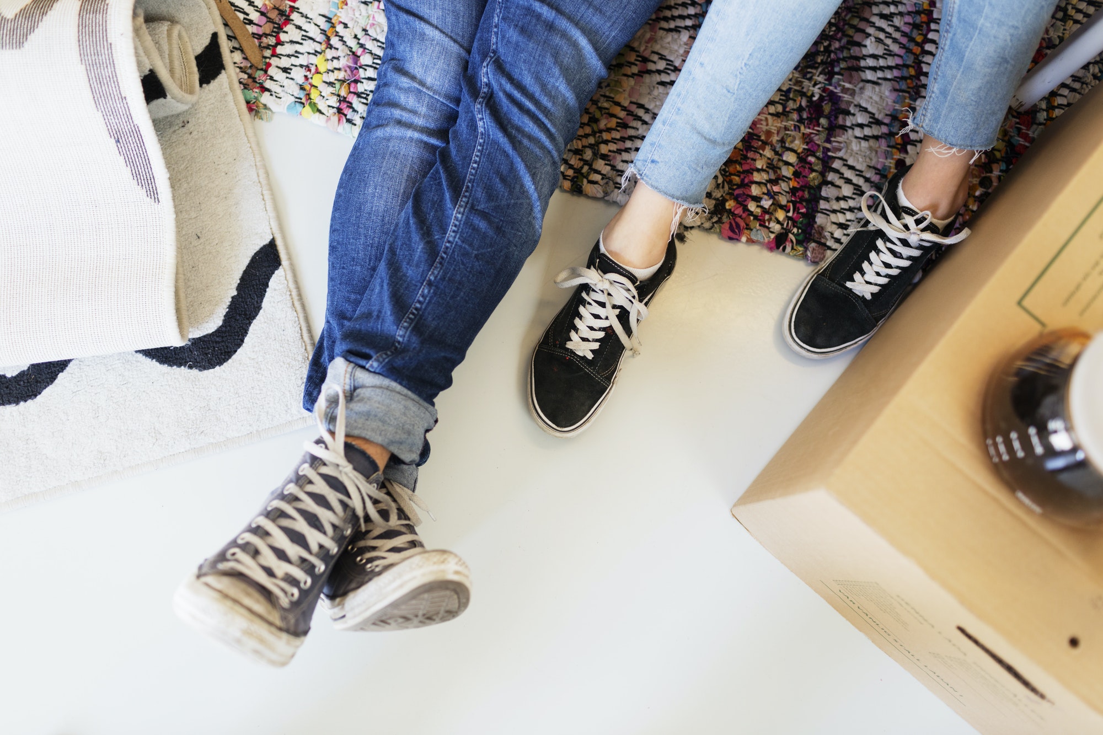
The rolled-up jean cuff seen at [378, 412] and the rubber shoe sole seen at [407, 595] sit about 8 inches from each other.
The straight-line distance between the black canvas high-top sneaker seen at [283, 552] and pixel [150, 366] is 18 inches.
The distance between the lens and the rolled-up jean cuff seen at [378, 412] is 31 inches.
